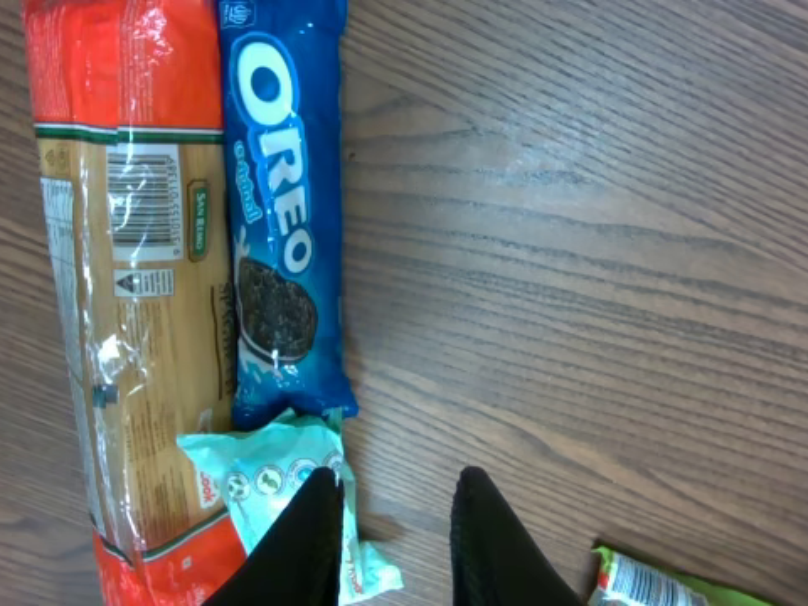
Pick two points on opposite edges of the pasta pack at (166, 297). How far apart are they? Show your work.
Physical size: about 6.9 cm
Opposite edges: (60, 307), (232, 292)
Apparent size = sqrt((232 - 60)^2 + (307 - 292)^2) = 173 px
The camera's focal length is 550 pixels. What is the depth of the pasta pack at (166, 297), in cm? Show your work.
Distance from the camera = focal length * physical size / apparent size = 550 * 6.9 / 173 = 21.9 cm
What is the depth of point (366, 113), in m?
0.240
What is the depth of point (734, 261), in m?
0.255
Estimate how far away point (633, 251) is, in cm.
25.5
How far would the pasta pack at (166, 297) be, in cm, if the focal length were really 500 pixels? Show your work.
Distance from the camera = focal length * physical size / apparent size = 500 * 6.9 / 173 = 19.9 cm
